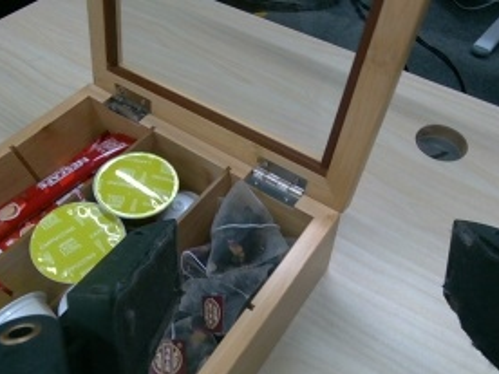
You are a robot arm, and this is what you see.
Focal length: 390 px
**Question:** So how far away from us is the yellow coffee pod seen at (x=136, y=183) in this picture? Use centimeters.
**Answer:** The yellow coffee pod seen at (x=136, y=183) appears at a camera distance of 25.7 cm.

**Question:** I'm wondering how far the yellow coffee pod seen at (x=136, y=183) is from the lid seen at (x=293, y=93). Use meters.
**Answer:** The distance from the lid seen at (x=293, y=93) to the yellow coffee pod seen at (x=136, y=183) is 0.117 m.

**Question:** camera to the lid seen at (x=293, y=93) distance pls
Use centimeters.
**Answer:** The depth of the lid seen at (x=293, y=93) is 23.6 cm.

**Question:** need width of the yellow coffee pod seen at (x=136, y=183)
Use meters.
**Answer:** The breadth of the yellow coffee pod seen at (x=136, y=183) is about 0.053 m.

